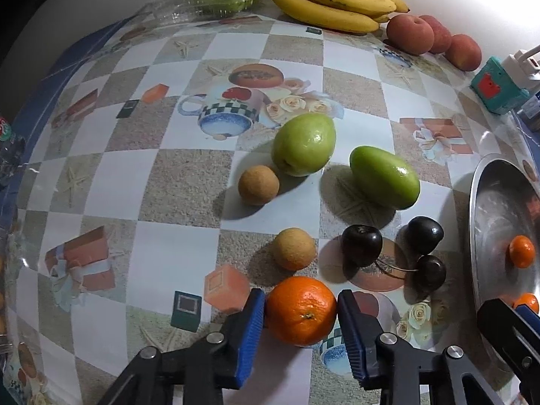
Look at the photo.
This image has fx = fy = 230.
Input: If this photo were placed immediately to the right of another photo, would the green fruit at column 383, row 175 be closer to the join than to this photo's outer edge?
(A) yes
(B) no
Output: B
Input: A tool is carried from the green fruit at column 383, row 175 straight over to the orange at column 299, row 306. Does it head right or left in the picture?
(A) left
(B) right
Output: A
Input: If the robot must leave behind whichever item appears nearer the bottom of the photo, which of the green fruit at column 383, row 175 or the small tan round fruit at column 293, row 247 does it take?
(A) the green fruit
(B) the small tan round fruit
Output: A
